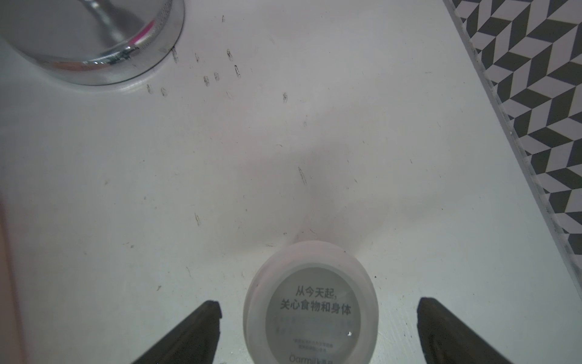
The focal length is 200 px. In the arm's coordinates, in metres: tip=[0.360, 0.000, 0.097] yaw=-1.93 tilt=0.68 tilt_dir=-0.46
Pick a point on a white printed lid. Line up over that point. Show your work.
White printed lid: pixel (310, 315)
Going straight down, the gripper lands at: (310, 297)
Offset right in the picture ≈ 0.000 m
Offset up in the picture ≈ -0.009 m
Picture right, in the arm's axes = (cos(yaw), sin(yaw)) = (cos(-1.93), sin(-1.93)) = (-0.352, -0.936)
Picture up, in the arm's axes = (-sin(yaw), cos(yaw)) = (0.936, -0.352)
Move = offset right × picture right + offset up × picture up = 0.000 × (-0.352, -0.936) + (-0.009) × (0.936, -0.352) = (-0.008, 0.003) m
Goal = tip + move = (0.360, 0.000) + (-0.008, 0.003) = (0.352, 0.003) m
Length of the move = √((-0.008)² + 0.003²) = 0.009 m
Lined up before the move (within 0.02 m)? 0.009 < 0.02, so yes
